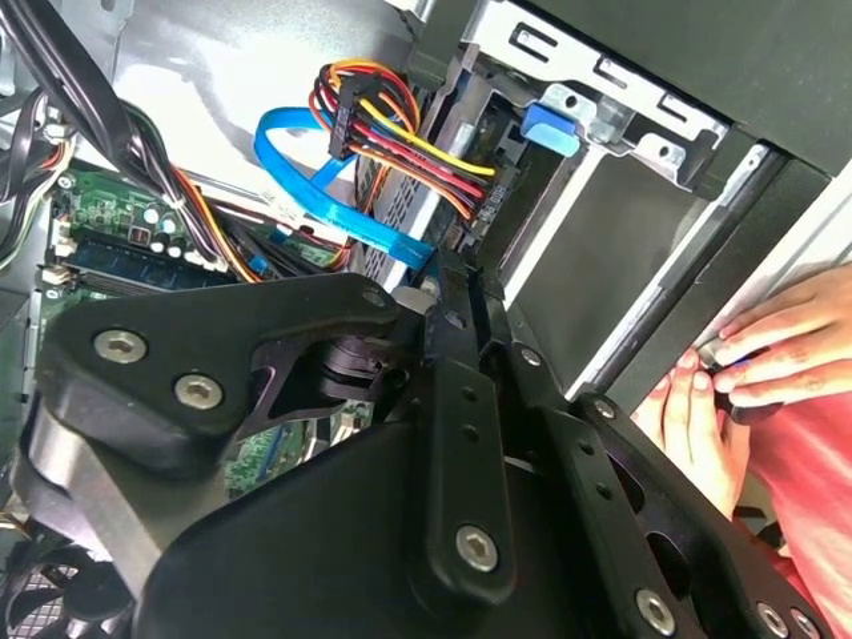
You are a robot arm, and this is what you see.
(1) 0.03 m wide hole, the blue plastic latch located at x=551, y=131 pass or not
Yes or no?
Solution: Yes.
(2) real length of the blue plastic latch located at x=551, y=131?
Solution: 0.017 m.
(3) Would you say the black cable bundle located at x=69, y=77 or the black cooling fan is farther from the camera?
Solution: The black cooling fan.
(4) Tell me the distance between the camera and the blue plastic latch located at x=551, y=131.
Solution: 0.148 m.
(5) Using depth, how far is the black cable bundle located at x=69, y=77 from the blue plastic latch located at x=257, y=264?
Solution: 0.132 m.
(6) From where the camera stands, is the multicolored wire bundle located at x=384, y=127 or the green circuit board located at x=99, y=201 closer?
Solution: The multicolored wire bundle.
